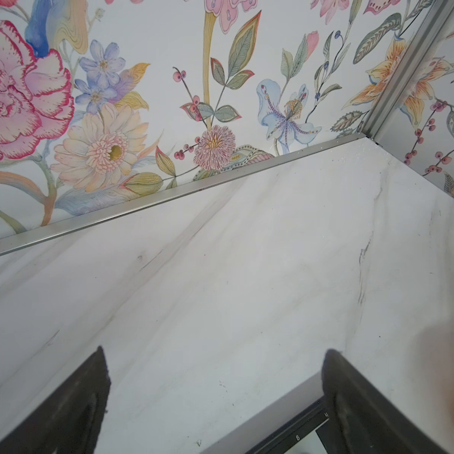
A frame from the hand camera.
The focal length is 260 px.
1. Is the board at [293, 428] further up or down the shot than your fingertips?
The board at [293, 428] is further down in the shot.
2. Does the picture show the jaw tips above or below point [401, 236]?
The jaw tips appear below point [401, 236] in the picture.
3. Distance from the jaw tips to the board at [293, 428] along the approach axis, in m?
Close to 0.066 m.
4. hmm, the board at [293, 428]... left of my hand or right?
Right, that's it.
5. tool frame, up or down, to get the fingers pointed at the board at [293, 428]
Shift down.
